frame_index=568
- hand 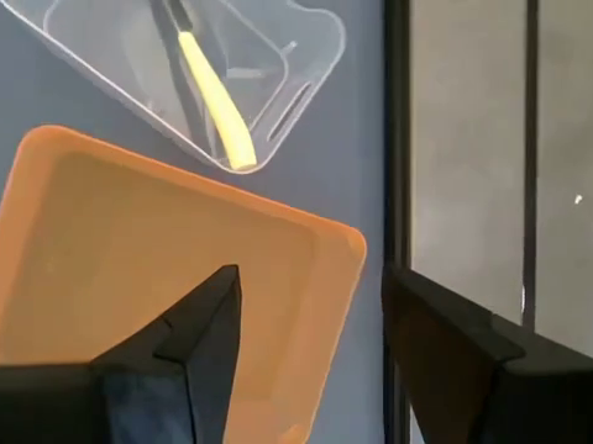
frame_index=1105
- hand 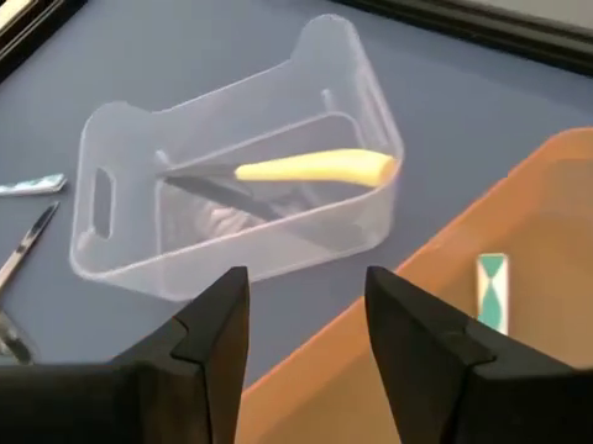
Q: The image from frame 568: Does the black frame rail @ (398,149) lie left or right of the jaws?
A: right
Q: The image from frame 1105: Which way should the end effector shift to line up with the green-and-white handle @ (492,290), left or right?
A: right
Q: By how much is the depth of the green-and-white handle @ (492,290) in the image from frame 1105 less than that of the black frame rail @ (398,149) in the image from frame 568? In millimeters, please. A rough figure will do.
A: 175 mm
